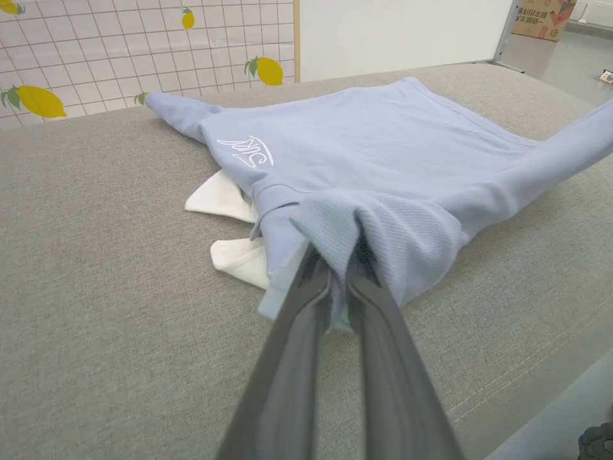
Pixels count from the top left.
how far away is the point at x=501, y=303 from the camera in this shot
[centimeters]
24 centimeters

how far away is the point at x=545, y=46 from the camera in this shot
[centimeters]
216 centimeters

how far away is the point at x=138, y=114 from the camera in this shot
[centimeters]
40 centimeters

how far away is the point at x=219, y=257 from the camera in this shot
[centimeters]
24 centimeters

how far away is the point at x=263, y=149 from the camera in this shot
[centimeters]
30 centimeters

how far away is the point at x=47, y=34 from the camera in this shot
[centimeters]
68 centimeters

